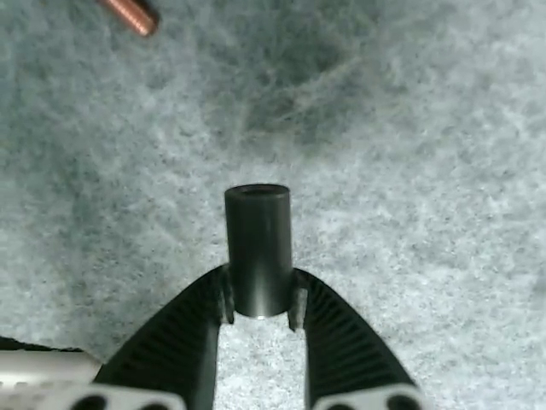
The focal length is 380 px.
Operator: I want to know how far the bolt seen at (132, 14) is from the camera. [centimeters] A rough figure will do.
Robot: Its depth is about 13 centimeters.
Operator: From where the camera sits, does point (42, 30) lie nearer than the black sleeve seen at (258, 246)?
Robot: No
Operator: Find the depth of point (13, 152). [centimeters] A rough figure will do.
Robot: 15 centimeters or so.
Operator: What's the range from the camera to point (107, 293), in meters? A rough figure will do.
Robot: The camera is 0.17 meters from point (107, 293).
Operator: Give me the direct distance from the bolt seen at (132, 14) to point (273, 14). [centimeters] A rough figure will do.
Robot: Roughly 5 centimeters.
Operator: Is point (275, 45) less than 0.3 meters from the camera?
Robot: Yes
